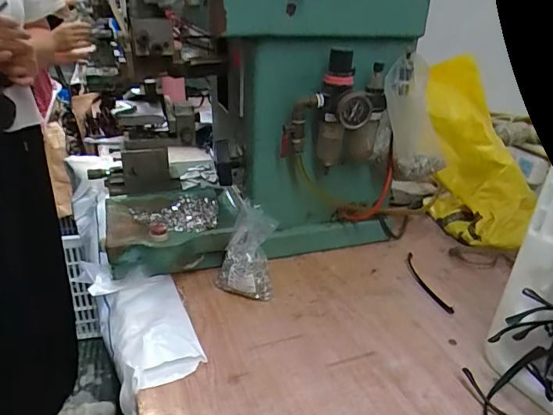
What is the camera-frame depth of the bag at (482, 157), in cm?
77.0
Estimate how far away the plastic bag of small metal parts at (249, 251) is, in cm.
57.9
